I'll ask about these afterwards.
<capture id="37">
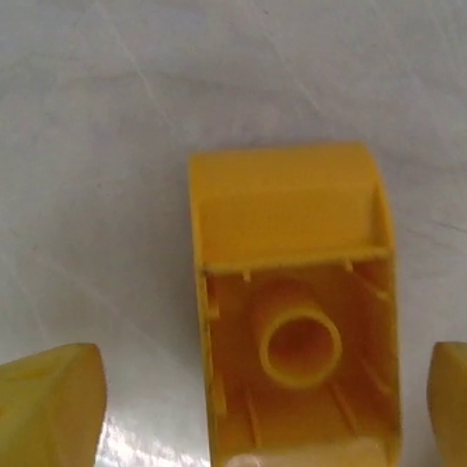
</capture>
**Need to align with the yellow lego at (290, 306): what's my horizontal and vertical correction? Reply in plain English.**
Slide 0.004m right and 0.013m up.

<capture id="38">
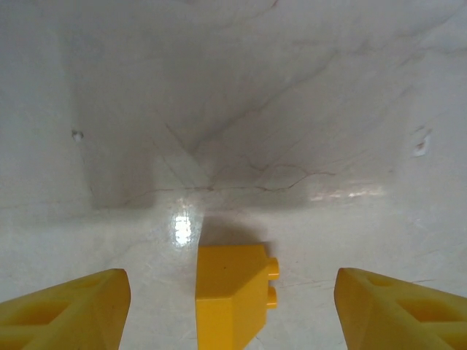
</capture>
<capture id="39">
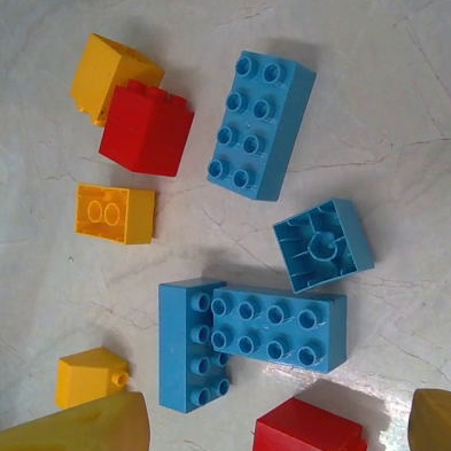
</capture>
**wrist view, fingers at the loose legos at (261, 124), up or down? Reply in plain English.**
Looks like up.

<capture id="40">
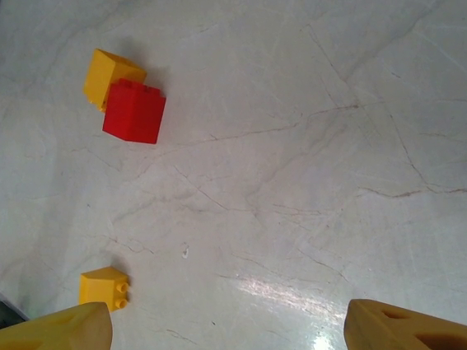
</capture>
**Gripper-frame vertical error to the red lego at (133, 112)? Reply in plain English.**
About 0.023m up.

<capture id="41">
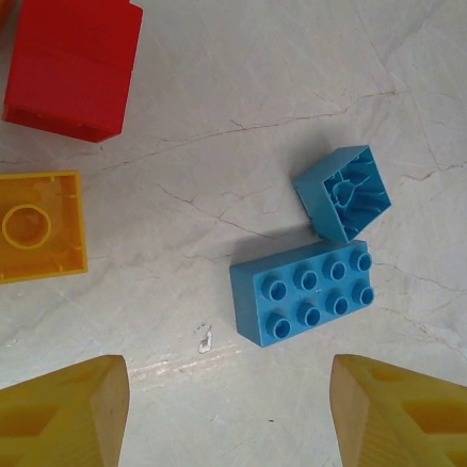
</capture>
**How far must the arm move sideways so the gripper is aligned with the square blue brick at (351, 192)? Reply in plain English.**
Looks like 0.058m right.

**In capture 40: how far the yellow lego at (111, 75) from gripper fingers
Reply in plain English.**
It's 0.221m.

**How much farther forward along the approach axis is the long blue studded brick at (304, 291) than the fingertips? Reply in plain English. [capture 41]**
0.078m or so.

